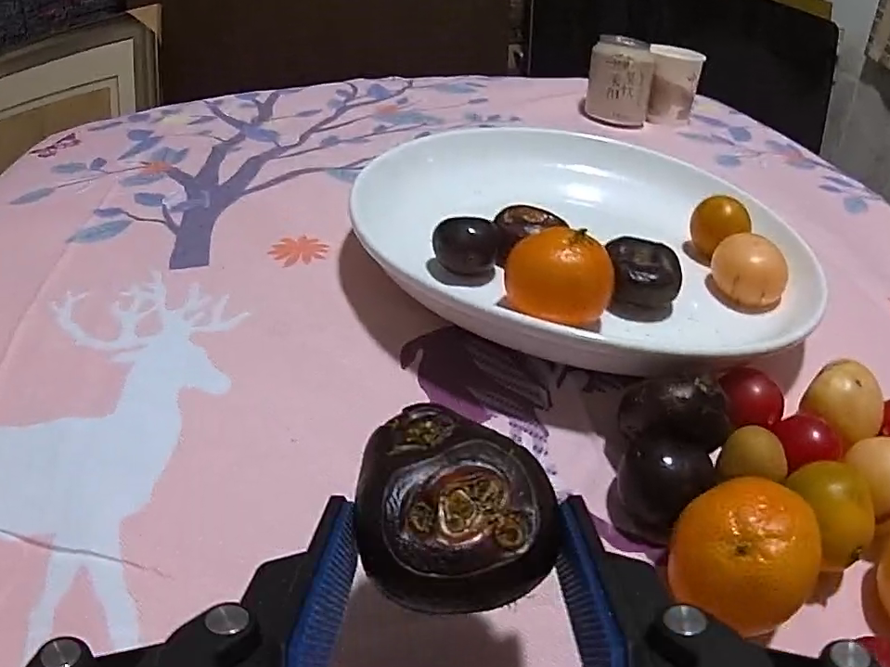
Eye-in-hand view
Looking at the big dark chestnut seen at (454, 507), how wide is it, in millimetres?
40 millimetres
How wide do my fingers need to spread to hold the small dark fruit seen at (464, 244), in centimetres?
3.0 centimetres
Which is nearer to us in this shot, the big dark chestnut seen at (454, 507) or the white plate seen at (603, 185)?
The big dark chestnut
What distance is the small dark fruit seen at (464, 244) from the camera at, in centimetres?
25.4 centimetres
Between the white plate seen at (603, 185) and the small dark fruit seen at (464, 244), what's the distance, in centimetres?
16.6 centimetres
